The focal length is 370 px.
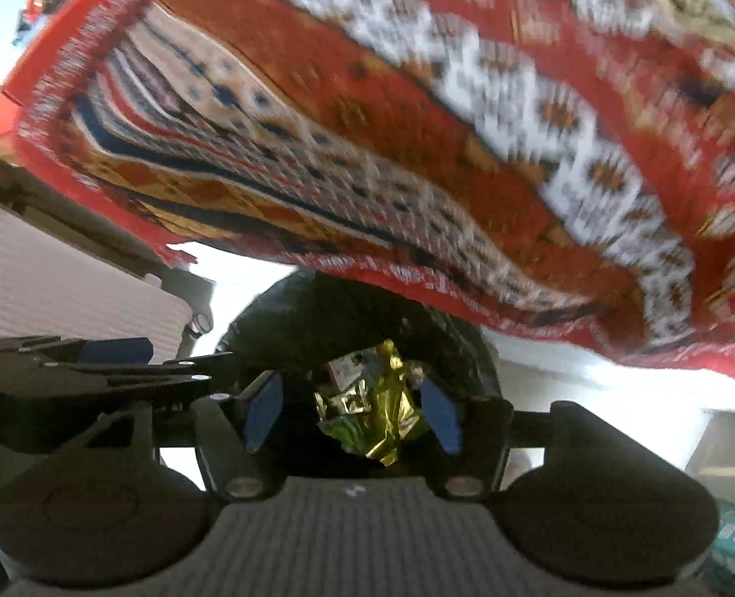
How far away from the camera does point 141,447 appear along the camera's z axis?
0.061m

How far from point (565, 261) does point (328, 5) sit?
145mm

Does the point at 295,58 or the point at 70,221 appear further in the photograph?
the point at 70,221

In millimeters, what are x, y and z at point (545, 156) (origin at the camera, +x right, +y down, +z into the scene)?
(53, -42, 97)

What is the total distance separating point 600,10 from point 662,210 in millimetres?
87

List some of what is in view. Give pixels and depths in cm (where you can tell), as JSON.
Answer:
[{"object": "crumpled gold foil wrapper", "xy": [386, 421]}, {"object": "fringe", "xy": [411, 145], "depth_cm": 11.2}, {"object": "black bag", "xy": [270, 321], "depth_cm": 38.2}]

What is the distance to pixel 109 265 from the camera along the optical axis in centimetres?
56.4

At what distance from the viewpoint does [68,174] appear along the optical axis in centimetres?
18.1

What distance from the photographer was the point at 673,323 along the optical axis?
13.6 centimetres

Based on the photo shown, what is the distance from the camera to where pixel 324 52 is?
11.5 cm

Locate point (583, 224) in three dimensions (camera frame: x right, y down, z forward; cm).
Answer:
(7.2, -2.4, 10.9)

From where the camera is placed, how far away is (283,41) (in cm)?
12.2

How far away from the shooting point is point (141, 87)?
0.463ft

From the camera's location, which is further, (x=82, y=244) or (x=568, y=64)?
(x=82, y=244)

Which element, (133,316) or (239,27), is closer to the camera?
(239,27)

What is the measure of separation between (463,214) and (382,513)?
115 millimetres

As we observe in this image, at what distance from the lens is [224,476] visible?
2.31 inches

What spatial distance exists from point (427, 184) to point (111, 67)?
20.9 centimetres
